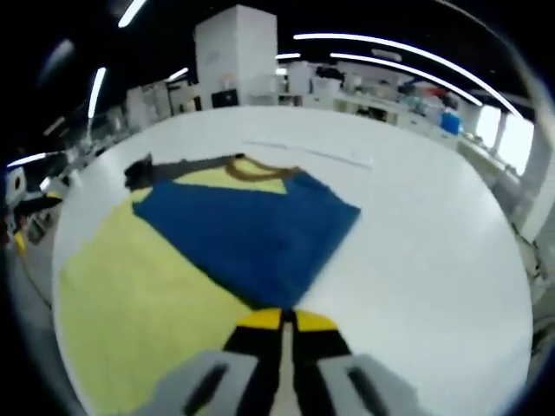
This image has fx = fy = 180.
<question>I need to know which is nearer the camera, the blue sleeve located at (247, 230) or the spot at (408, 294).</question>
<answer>the spot at (408, 294)</answer>
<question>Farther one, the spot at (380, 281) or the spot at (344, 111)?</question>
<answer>the spot at (344, 111)</answer>
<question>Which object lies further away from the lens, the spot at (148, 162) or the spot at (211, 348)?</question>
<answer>the spot at (148, 162)</answer>
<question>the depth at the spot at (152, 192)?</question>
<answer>approximately 252 mm</answer>
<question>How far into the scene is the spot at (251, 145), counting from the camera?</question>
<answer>approximately 394 mm</answer>
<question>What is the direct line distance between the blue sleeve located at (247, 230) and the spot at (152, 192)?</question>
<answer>approximately 210 mm</answer>
